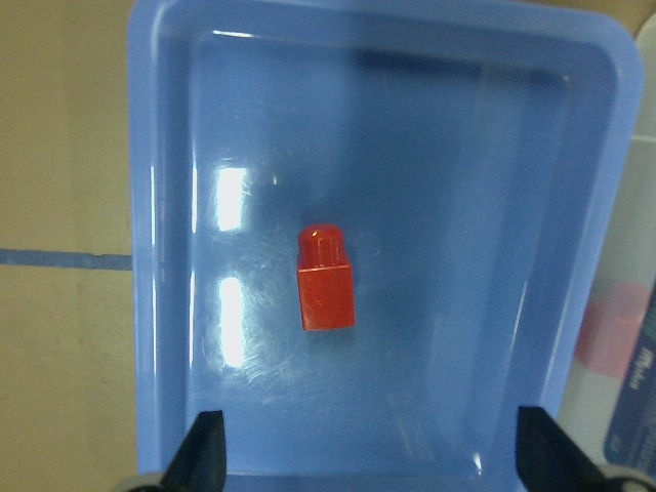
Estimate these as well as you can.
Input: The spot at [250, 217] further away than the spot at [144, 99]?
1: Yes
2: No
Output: 1
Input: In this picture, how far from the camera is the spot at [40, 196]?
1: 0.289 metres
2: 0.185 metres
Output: 1
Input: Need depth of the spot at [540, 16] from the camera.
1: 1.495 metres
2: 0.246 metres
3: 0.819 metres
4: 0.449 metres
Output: 2
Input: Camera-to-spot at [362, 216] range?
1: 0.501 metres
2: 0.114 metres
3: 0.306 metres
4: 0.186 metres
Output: 3
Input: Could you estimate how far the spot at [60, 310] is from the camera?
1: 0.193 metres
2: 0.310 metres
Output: 2
